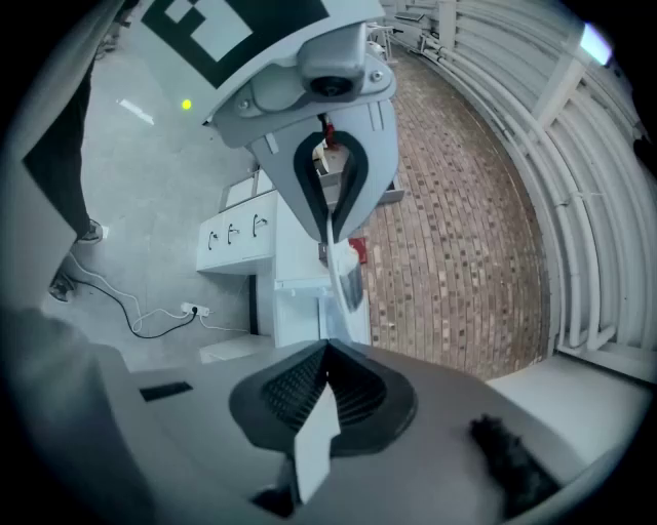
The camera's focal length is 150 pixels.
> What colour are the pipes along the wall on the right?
The pipes are white.
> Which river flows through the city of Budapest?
The Danube
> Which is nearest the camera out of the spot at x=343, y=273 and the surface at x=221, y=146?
The spot at x=343, y=273
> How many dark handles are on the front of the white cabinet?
There are three dark handles on the white cabinet.
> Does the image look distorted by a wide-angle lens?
Yes, it has a curved fisheye look with dark corners.
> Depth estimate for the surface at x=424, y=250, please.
0.915 m
